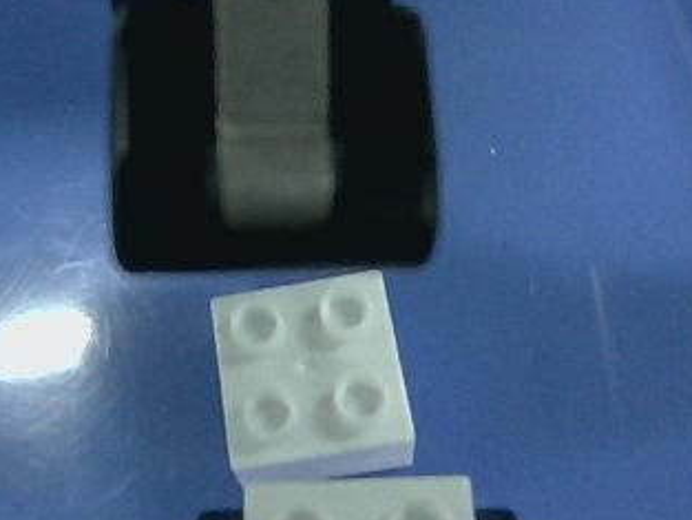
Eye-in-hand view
1. Camera distance of the spot at (x=193, y=516)? I need it in cm. Leave out the unit.
19.1
2. Camera distance of the spot at (x=253, y=498)? I need it in cm. Leave out the unit.
14.3
3. Camera distance of the spot at (x=113, y=144)? I need it in cm. Leave out the unit.
9.6
4. Camera distance of the spot at (x=684, y=49)? I need it in cm. Leave out the unit.
22.8
5. Camera distance of the spot at (x=379, y=43)? I need it in cm. Leave out the unit.
10.2
